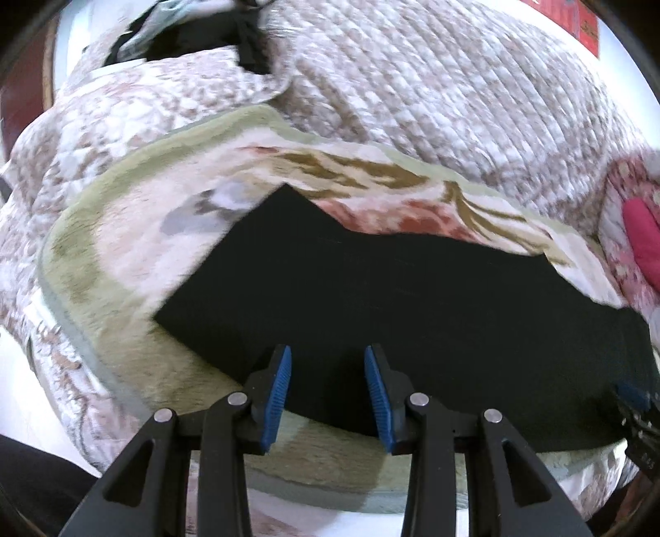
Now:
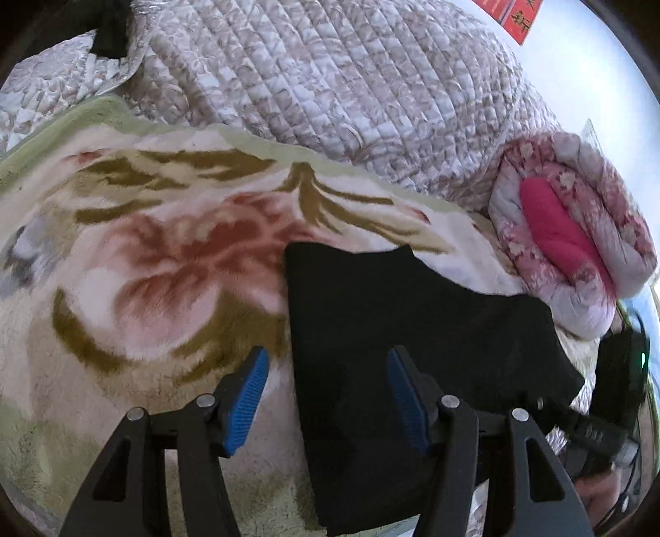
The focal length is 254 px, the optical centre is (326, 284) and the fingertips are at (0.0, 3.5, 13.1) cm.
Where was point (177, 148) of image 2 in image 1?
[352, 155]
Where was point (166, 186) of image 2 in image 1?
[351, 184]
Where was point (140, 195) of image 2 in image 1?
[332, 186]
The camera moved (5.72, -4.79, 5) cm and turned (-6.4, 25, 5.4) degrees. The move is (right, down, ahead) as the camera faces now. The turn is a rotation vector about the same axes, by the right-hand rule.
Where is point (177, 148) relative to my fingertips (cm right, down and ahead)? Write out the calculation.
In image 1: (352, 155)
Lens distortion: too large to triangulate
Depth by eye ~ 22.3 cm
Right of the camera ~ -16.9 cm
Down from the camera ~ -15.5 cm
From the fingertips = (right, down, depth) - fingertips = (-16.9, -15.5, 22.3) - (0.0, 3.5, 13.1) = (-16.9, -19.0, 9.2) cm
Is that point where the fingertips would close? no
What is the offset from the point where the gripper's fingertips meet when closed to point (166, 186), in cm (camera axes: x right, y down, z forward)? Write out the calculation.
In image 1: (351, 184)
Lens distortion: too large to triangulate
Depth by eye ~ 20.3 cm
Right of the camera ~ -15.9 cm
Down from the camera ~ -9.7 cm
From the fingertips = (right, down, depth) - fingertips = (-15.9, -9.7, 20.3) - (0.0, 3.5, 13.1) = (-15.9, -13.2, 7.2) cm
Is that point where the fingertips would close? no
